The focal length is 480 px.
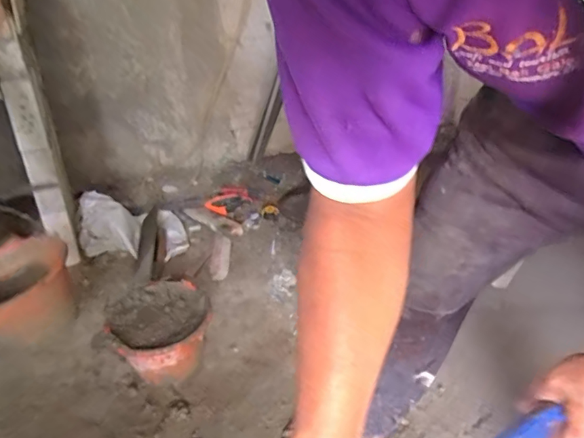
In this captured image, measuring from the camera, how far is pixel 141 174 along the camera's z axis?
1826 millimetres

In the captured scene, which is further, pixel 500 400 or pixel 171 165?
pixel 171 165

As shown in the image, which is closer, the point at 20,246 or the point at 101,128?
the point at 20,246

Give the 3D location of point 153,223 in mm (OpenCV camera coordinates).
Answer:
(-460, 16, 1587)

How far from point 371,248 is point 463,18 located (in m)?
0.182

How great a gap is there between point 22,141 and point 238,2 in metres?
0.878

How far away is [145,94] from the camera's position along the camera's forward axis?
168.5cm

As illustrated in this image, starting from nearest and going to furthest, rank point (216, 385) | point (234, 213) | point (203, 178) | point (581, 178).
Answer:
1. point (581, 178)
2. point (216, 385)
3. point (234, 213)
4. point (203, 178)

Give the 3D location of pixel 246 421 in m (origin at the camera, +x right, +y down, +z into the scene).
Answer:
(-0.098, 0.431, 1.022)

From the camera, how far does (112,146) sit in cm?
172.1

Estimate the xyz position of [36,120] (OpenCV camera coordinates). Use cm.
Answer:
(-62.7, -24.2, 117.7)

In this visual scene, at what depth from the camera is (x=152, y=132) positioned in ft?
5.897

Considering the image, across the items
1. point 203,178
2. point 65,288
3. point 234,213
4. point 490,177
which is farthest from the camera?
point 203,178

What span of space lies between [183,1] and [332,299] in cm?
146.1

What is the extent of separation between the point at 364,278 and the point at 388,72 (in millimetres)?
166

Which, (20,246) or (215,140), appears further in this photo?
(215,140)

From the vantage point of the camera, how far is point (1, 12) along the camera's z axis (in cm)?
97.5

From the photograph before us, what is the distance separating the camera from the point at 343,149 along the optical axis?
0.315 meters

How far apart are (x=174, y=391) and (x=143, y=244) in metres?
0.537

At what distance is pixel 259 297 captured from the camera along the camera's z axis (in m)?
1.336

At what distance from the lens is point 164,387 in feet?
3.593

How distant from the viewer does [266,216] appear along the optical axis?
5.393 feet

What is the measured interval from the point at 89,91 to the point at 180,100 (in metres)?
0.311
